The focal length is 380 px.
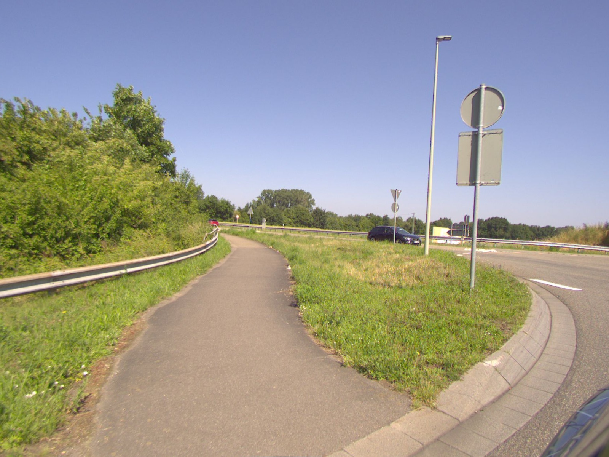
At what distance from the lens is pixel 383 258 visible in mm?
14979

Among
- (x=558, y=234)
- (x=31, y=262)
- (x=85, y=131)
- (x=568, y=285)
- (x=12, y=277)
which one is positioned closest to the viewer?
(x=12, y=277)

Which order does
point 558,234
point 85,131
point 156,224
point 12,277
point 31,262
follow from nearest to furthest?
point 12,277
point 31,262
point 156,224
point 85,131
point 558,234

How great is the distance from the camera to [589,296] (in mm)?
8030

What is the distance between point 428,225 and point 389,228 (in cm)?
1370

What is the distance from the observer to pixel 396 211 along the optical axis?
23317mm

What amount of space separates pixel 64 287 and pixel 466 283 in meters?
8.09

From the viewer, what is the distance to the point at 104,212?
37.4 feet

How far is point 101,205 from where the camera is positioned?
10.5m

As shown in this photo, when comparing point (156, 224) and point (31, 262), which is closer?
point (31, 262)

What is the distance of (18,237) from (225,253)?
343 inches

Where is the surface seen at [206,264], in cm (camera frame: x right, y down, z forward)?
(-298, 106, 1136)

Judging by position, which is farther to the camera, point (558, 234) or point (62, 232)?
point (558, 234)

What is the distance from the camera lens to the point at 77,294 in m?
6.96

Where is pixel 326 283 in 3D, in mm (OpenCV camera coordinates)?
(494, 1177, 8543)

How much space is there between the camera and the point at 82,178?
11687 millimetres

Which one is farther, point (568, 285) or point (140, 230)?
point (140, 230)

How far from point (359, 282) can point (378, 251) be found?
311 inches

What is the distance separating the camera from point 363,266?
46.9 ft

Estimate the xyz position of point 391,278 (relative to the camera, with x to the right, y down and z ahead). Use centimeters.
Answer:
(235, 129, 1040)

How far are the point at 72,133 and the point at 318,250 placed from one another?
44.7ft

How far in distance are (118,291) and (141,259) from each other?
6.35 ft

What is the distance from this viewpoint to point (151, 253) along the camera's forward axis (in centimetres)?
1071
